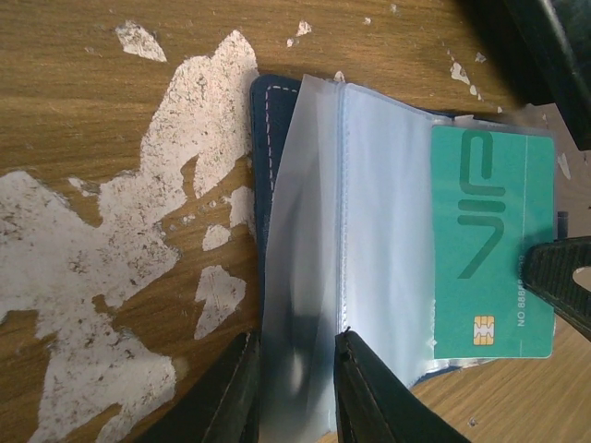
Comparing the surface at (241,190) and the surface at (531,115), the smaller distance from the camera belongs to the surface at (241,190).
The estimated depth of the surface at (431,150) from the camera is 12.8 centimeters.
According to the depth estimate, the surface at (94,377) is 7.7 centimeters from the camera.
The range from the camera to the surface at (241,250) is 9.6 centimeters.
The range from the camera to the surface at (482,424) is 17.0 centimeters.
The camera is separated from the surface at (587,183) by 23.7 centimeters.
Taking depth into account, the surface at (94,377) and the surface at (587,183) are 29.2 centimeters apart.
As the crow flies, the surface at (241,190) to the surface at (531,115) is 17.3 centimeters.
